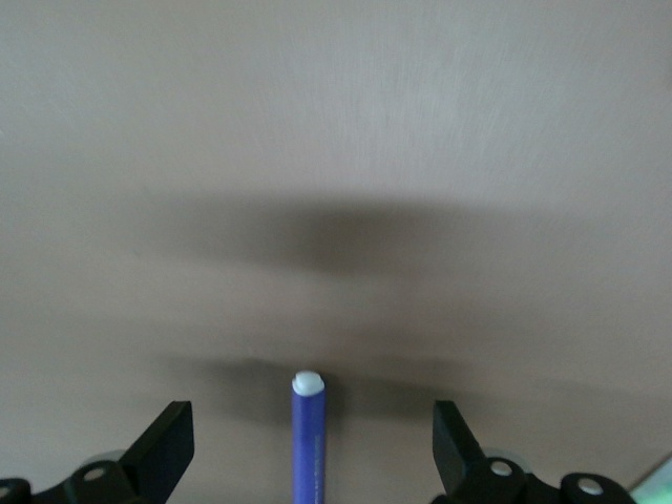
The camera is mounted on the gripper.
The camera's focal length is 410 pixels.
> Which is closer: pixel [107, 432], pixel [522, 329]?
Pixel [522, 329]
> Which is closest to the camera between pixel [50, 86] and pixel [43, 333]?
Pixel [50, 86]
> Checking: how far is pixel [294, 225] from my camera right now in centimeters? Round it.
18 cm
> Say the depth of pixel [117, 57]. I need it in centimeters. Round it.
17 cm
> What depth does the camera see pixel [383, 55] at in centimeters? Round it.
16 cm
